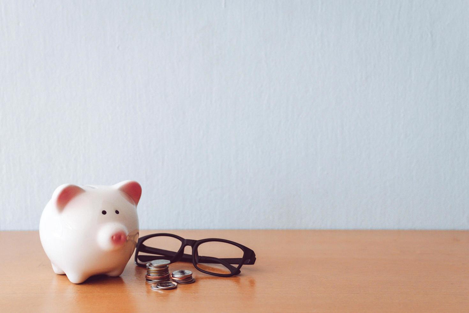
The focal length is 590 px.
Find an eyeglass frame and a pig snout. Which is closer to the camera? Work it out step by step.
Eyeglass frame: pixel (189, 257), depth ≈ 69.4 cm
Pig snout: pixel (112, 236), depth ≈ 58.1 cm
Compare the depths: 58.1 < 69.4
Closer: pig snout
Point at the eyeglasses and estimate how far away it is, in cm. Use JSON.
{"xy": [198, 255], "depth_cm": 70.8}
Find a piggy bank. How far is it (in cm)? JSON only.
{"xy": [90, 229], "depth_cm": 58.3}
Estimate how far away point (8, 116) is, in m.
0.848
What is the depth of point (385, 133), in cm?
86.6
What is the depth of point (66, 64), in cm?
84.7
